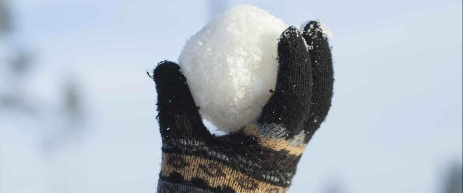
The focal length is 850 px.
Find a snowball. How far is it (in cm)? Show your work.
Position in the image: (233, 65)
Edge pixels: (215, 125), (251, 6)
Span in the image = sqrt((251 - 215)^2 + (125 - 6)^2) = 124 px
Actual span ≈ 8.2 cm
Depth = focal length * actual span / span in the image = 850 * 8.2 / 124 = 56.2 cm
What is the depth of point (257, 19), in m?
0.573
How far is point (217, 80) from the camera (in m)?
0.554
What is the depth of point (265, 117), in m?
0.562
